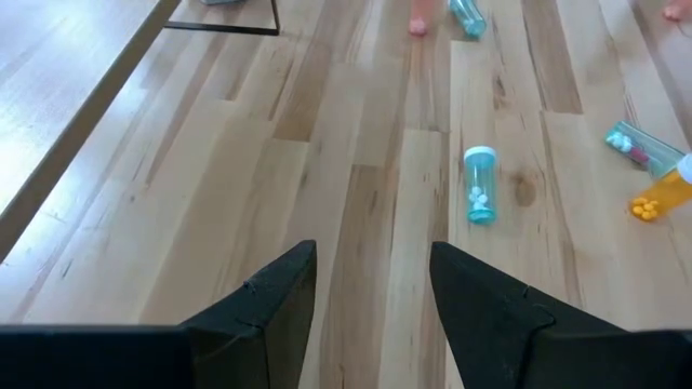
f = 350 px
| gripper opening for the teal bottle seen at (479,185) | 0.9 inches |
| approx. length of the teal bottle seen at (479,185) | 2.6 inches |
